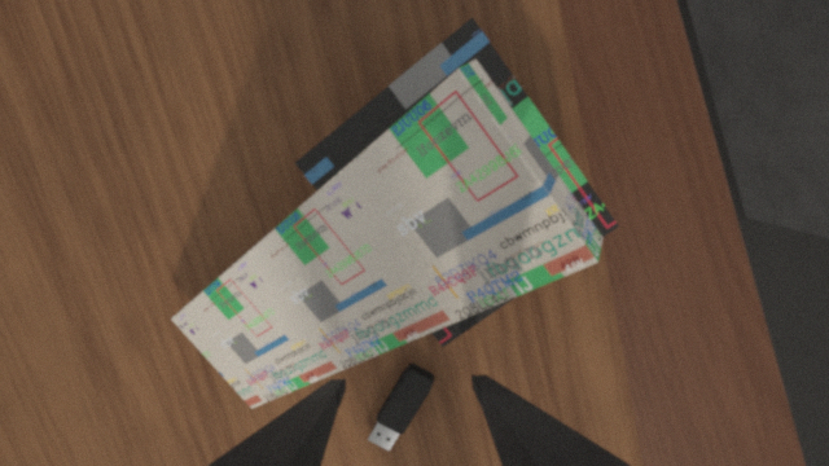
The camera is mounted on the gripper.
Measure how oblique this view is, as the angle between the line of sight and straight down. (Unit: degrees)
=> 12
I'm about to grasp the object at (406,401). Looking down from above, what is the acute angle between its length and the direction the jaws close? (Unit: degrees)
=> 60
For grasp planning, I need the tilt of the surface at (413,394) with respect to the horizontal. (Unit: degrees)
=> 0
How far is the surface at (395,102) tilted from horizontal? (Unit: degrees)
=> 0
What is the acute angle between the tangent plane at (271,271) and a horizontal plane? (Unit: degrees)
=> 28
